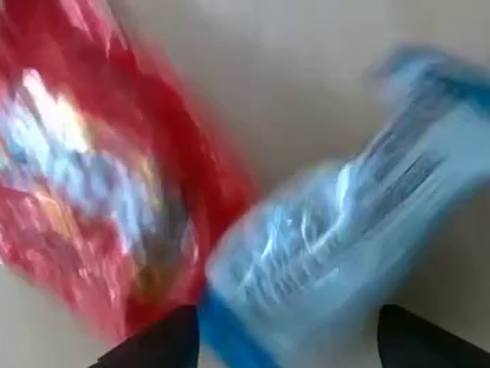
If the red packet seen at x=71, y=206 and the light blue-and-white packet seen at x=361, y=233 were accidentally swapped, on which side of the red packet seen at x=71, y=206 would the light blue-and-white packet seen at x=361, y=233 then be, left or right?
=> left
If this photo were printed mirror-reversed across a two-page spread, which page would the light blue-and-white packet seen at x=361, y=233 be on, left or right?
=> left
